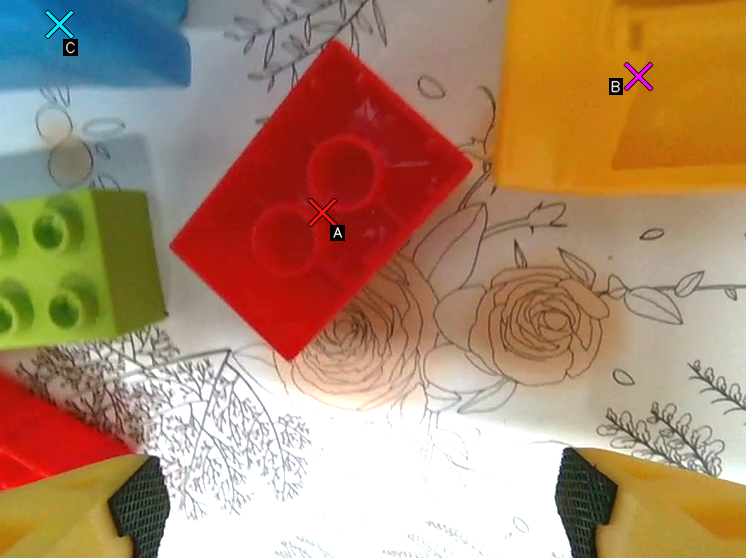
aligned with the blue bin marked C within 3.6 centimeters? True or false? false
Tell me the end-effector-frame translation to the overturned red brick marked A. 0.7 centimeters left, 4.4 centimeters up and 2.0 centimeters forward in the gripper frame.
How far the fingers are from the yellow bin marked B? roughly 7.6 centimeters
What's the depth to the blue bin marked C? Estimated at 6.5 centimeters.
